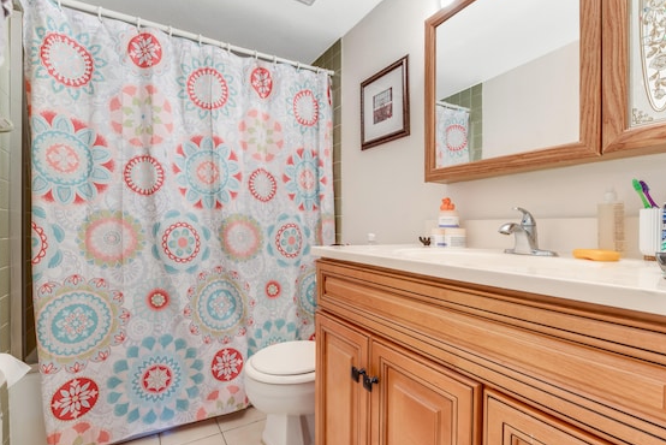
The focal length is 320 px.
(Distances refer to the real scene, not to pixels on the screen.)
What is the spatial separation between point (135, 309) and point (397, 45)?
175 centimetres

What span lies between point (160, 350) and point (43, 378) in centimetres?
42

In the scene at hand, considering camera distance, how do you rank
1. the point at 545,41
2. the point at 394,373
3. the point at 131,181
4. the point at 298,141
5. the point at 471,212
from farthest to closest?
the point at 298,141 > the point at 131,181 > the point at 471,212 > the point at 545,41 > the point at 394,373

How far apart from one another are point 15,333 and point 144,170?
0.85 metres

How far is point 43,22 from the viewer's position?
1321mm

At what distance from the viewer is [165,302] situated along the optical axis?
1565 mm

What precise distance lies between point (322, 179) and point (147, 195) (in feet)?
3.05

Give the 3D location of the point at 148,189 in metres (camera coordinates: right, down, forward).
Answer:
(-0.86, -0.15, 1.53)

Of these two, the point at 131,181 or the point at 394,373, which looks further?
the point at 131,181

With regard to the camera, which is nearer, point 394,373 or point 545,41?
point 394,373

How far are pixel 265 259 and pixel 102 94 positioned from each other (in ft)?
3.48

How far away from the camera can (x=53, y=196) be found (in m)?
1.35

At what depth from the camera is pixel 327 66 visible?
2122 millimetres

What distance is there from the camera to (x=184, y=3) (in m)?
1.65

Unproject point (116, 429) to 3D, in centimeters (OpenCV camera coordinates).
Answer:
(-97, 93, 145)

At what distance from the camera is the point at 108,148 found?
1.46 meters

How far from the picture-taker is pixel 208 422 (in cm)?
166

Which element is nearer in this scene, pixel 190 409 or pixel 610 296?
pixel 610 296

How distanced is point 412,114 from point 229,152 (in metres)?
0.94

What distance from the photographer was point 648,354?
404mm

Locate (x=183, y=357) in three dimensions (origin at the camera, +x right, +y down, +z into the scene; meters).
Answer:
(-0.74, 0.67, 1.59)

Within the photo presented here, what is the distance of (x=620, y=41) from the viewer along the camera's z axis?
0.80m

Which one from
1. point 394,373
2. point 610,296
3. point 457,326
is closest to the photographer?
point 610,296
